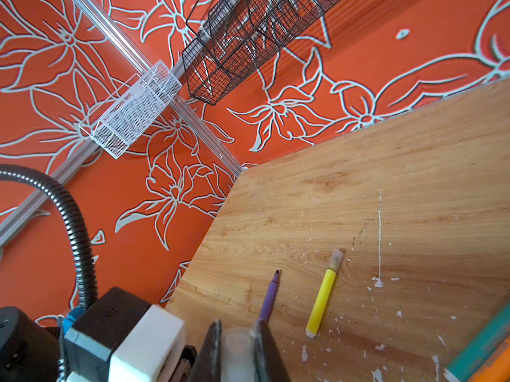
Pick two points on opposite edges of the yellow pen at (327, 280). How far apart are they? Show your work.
Real size ≈ 13.5 cm
Edge pixels: (309, 337), (338, 249)
Size in the image = √((338 - 309)² + (337 - 249)²) = 93 px
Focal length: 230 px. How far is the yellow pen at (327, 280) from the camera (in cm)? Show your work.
Depth = focal length · real size / size in the image = 230 · 13.5 / 93 = 33.4 cm
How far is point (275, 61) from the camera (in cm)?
57.6
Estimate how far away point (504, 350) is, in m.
0.20
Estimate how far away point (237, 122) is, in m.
0.79
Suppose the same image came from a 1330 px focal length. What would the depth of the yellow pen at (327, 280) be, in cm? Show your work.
Depth = focal length · real size / size in the image = 1330 · 13.5 / 93 = 193.1 cm
